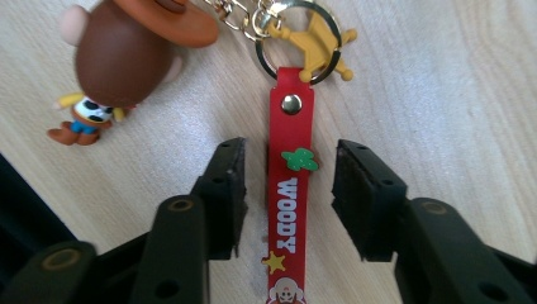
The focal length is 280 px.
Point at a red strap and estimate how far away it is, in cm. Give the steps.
Position in the image: (289, 138)
Edge pixels: (269, 184), (307, 186)
Span in pixels = sqrt((307 - 269)**2 + (186 - 184)**2) = 38 px
Actual span ~ 1.5 cm
Distance from the camera = focal length * actual span / span in pixels = 280 * 1.5 / 38 = 11.1 cm
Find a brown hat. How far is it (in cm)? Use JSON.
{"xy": [185, 25], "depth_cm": 8.5}
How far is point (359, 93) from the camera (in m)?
0.111
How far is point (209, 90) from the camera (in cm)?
11.0
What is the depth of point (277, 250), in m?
0.113
